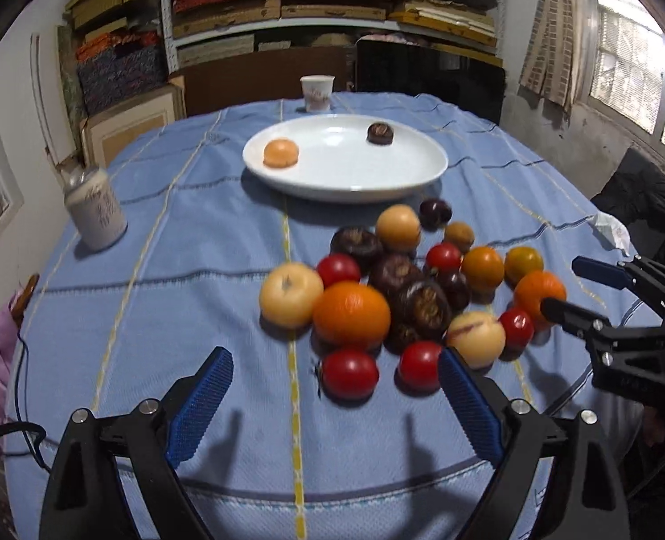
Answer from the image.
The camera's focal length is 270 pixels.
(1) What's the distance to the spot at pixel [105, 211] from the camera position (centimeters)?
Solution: It's 22.3 cm away.
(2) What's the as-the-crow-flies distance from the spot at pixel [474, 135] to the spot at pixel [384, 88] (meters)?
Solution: 0.949 m or so.
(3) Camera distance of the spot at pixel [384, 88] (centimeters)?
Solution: It's about 117.6 cm away.
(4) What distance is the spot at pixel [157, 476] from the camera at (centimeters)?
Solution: 4.1 cm from the camera.
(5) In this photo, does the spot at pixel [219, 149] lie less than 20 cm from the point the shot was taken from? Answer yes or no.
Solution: no
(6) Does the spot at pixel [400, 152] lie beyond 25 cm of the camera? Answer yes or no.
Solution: yes
